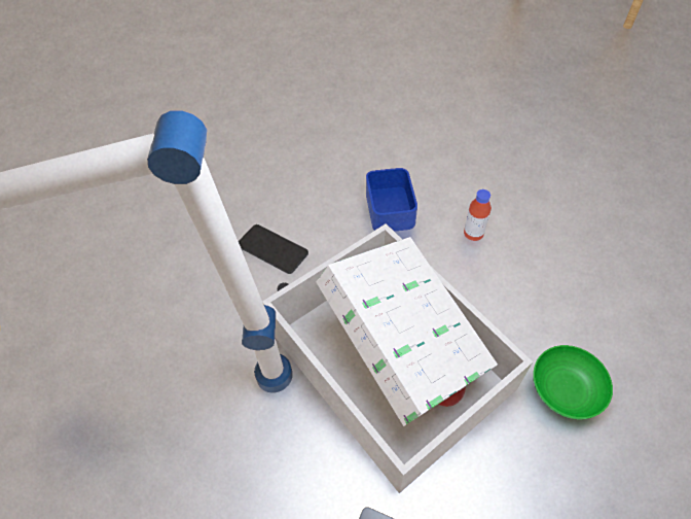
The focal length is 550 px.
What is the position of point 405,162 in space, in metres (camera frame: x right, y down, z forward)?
(0.156, -0.251, 1.404)

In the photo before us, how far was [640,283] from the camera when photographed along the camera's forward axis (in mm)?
1164

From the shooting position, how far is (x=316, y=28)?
1774mm

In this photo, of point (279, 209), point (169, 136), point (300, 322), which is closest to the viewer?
point (169, 136)

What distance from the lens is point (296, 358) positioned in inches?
41.24

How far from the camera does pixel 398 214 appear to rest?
48.14 inches

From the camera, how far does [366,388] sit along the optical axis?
1041 mm

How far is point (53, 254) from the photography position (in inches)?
49.50

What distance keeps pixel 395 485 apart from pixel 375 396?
0.167 meters

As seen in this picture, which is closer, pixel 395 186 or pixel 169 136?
pixel 169 136

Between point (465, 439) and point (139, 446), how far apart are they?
585 mm

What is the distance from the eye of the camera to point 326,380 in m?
0.929

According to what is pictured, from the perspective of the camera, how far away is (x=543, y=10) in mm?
1816

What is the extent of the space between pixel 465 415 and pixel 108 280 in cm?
80.7

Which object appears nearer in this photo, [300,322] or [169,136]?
[169,136]

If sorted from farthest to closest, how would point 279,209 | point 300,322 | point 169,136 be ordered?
point 279,209
point 300,322
point 169,136

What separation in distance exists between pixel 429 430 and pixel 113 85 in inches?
51.62

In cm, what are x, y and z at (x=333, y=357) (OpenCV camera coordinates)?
(-2.3, 19.4, 108.2)

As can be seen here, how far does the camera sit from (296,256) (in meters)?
1.224

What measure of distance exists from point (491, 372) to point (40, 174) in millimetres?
817

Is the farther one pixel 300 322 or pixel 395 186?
pixel 395 186

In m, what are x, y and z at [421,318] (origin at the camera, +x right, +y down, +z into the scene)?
(0.130, 0.102, 0.934)

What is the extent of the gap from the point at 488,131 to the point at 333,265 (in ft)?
2.531
